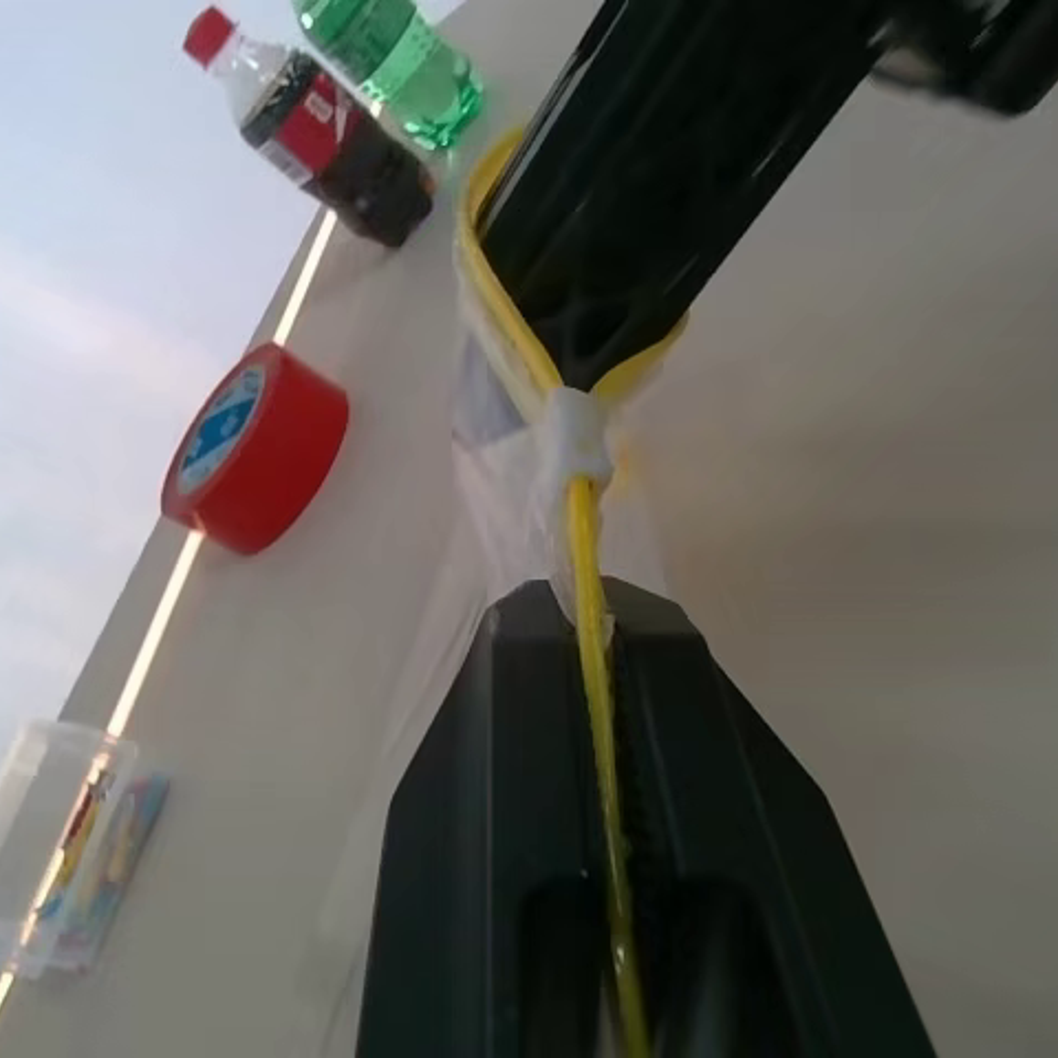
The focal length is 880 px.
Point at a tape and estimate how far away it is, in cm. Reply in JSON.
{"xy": [258, 446], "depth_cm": 42.6}
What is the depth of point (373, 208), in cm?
50.2
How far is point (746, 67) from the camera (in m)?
0.094
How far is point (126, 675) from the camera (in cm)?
52.0
